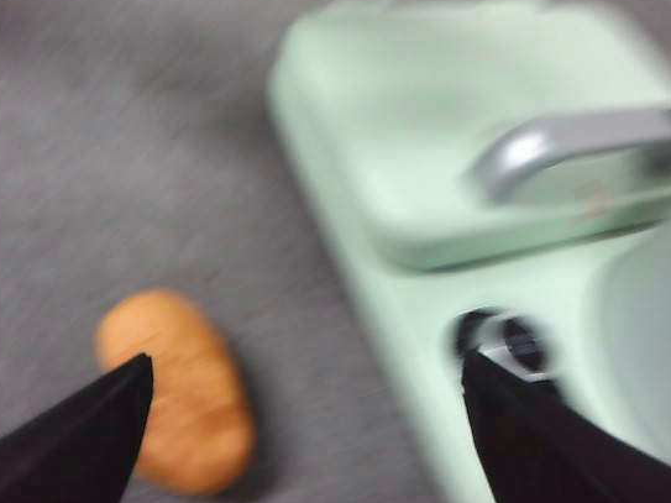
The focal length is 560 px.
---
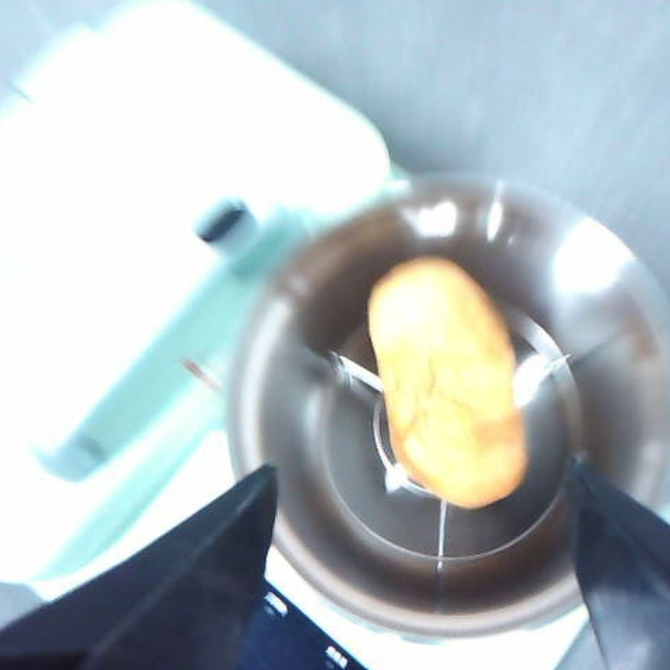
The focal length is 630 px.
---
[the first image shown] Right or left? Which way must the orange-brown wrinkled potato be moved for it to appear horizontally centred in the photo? right
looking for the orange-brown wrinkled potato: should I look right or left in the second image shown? right
